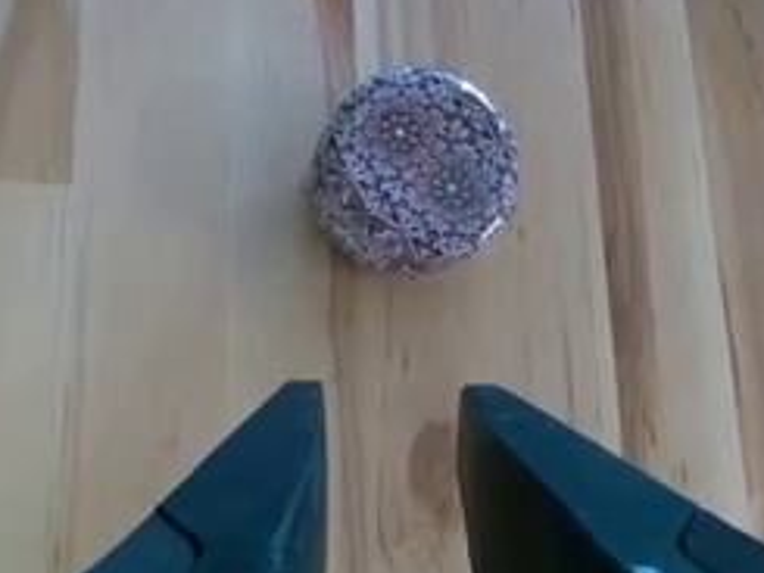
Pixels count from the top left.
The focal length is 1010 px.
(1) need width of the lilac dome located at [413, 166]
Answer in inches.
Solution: 2.5 inches.
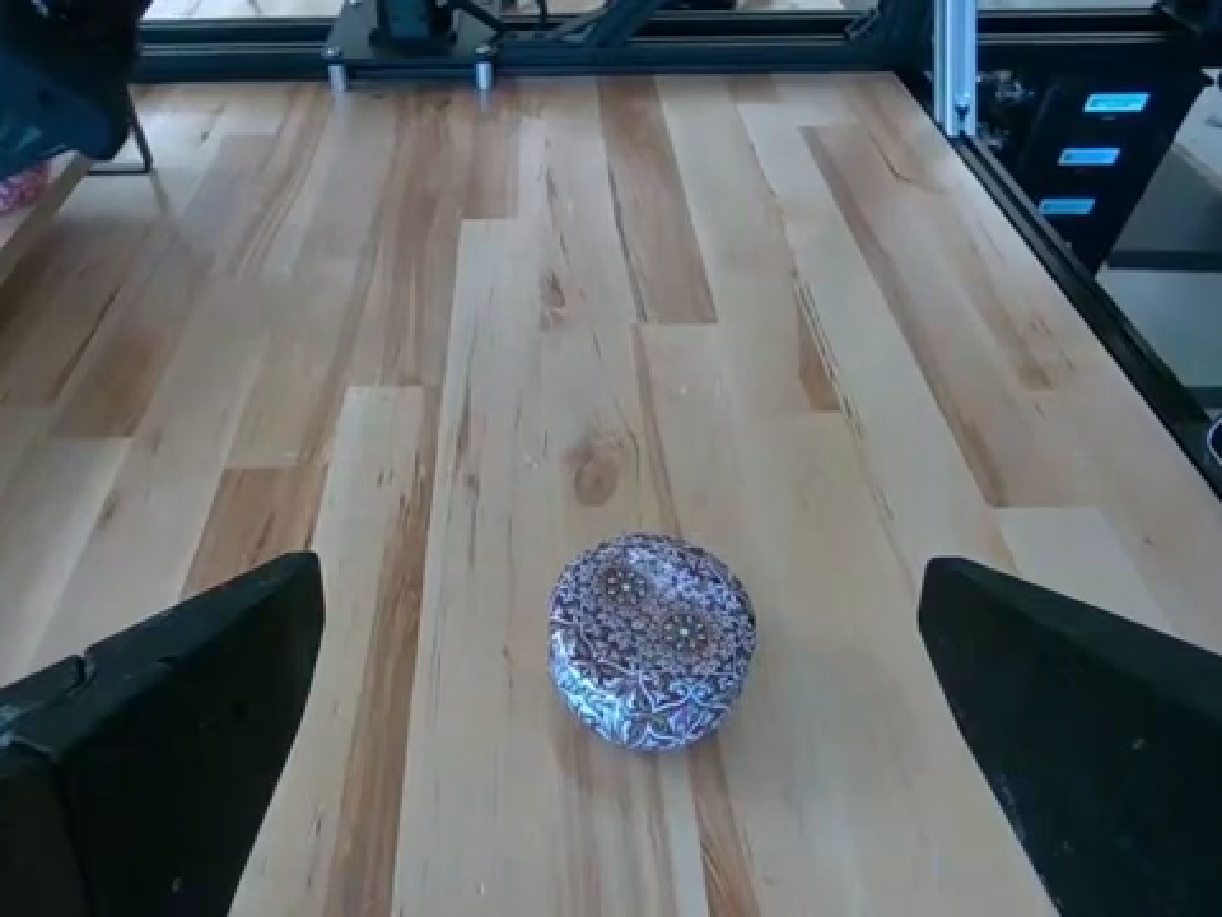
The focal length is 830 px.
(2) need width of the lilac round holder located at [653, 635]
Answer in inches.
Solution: 2.4 inches.
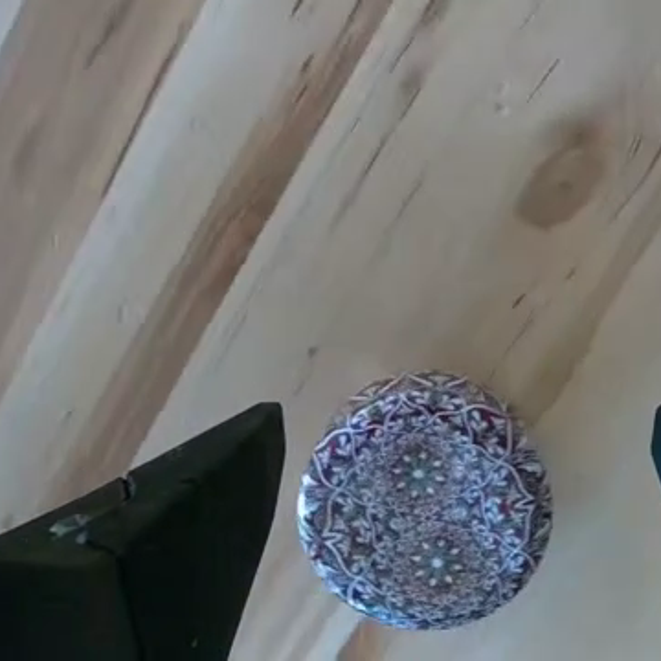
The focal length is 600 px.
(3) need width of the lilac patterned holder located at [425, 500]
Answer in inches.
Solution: 2.4 inches.
